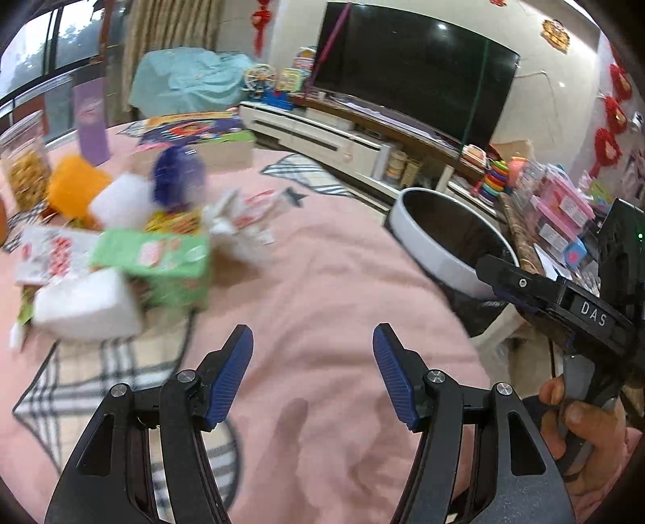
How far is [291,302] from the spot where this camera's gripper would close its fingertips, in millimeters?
62

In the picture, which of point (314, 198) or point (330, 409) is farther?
point (314, 198)

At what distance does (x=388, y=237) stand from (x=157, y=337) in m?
0.244

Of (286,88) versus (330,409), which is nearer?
(330,409)

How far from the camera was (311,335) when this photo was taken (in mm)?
172

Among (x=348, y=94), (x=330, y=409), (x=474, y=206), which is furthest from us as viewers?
(x=348, y=94)

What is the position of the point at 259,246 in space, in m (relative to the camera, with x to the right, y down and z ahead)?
(-0.042, -0.015, 0.197)

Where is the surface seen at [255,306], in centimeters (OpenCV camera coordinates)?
(-4.2, 3.1, 18.1)

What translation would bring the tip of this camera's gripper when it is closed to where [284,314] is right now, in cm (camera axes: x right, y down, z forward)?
(-2.0, 0.2, 5.0)

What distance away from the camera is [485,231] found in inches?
12.85

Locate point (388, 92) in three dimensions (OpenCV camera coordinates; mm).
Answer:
(428, -968, 1093)

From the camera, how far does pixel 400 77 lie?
999mm

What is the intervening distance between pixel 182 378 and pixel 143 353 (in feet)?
0.317

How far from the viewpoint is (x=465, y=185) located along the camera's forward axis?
104.2 centimetres

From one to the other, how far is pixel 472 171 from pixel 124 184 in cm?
130.8

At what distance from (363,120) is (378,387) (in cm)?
136.6

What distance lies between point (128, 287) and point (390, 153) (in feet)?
4.446

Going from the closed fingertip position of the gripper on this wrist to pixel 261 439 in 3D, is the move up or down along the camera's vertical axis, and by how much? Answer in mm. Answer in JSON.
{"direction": "down", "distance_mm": 65}

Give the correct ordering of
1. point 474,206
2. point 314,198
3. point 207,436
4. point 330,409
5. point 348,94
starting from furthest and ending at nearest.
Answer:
point 348,94 > point 474,206 > point 314,198 > point 330,409 > point 207,436

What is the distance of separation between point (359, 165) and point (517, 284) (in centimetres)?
129.0

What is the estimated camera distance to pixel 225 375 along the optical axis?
8.0 centimetres

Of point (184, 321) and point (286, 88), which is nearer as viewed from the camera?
point (184, 321)

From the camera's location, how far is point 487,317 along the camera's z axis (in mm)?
225

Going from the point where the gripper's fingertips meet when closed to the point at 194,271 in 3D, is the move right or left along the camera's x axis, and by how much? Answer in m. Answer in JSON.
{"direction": "left", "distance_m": 0.070}

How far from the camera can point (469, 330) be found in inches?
9.35

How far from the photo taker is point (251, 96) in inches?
60.27

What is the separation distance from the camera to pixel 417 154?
1.191 metres
